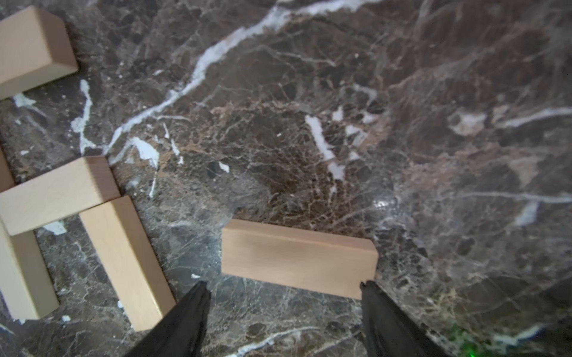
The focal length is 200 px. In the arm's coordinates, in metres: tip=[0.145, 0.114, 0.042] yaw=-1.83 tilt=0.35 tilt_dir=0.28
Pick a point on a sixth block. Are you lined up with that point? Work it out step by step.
Sixth block: pixel (298, 262)
Spot straight below the gripper: (292, 266)
Gap right in the image ≈ 0.004 m
Gap up in the image ≈ 0.002 m
Image right, in the arm's axes = (cos(yaw), sin(yaw)) = (cos(-1.83), sin(-1.83)) = (-0.256, -0.967)
Image up, in the arm's axes = (-sin(yaw), cos(yaw)) = (0.967, -0.256)
Move = gap right × image right + gap up × image up = 0.004 × (-0.256, -0.967) + 0.002 × (0.967, -0.256) = (0.001, -0.004) m
Goal = tip + move = (0.145, 0.114) + (0.001, -0.004) = (0.146, 0.110) m
Distance to move = √(0.001² + (-0.004)²) = 0.004 m
Lined up (within 0.02 m)? 0.004 < 0.02, so yes
